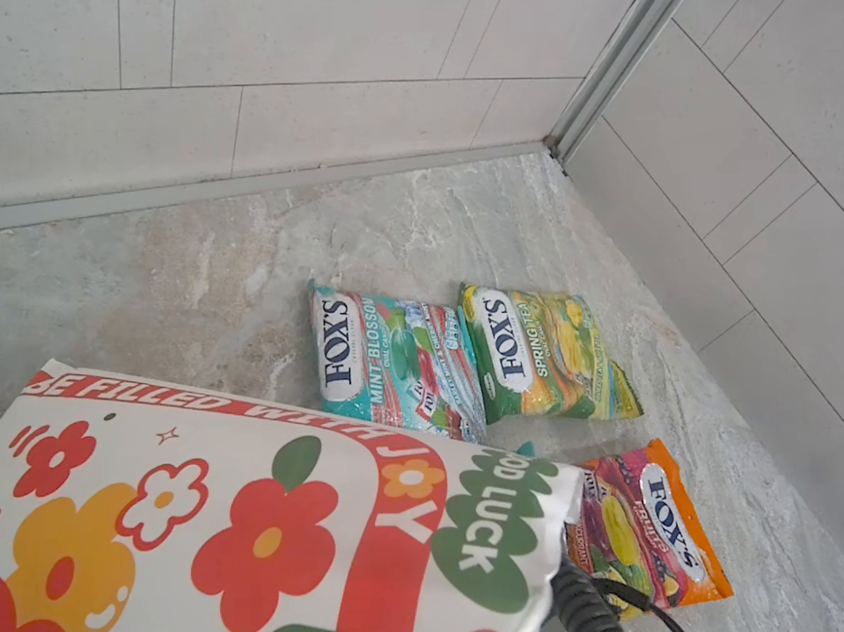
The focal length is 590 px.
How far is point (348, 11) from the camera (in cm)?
47.5
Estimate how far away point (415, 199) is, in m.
0.620
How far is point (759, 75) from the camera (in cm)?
63.8
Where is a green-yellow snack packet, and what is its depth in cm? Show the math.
Pixel: (539, 347)
Endpoints: (549, 293), (553, 414)
Span in pixels = √((553 − 549)² + (414 − 293)²) = 121 px
Real span ≈ 11.9 cm
Depth = focal length × real span ÷ span in pixels = 590 × 11.9 ÷ 121 = 58.0 cm
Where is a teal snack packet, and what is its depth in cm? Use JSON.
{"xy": [398, 373], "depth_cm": 49.7}
